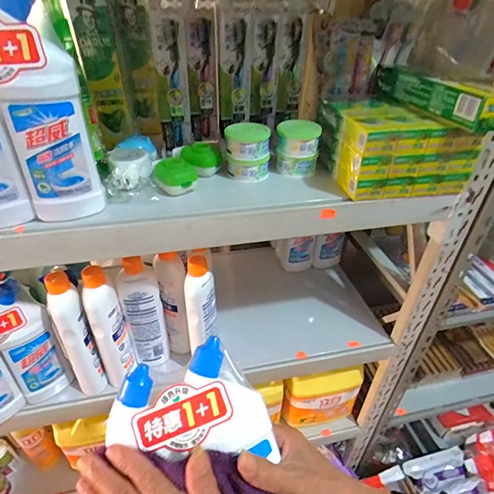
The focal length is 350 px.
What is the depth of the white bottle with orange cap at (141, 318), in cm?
63.1
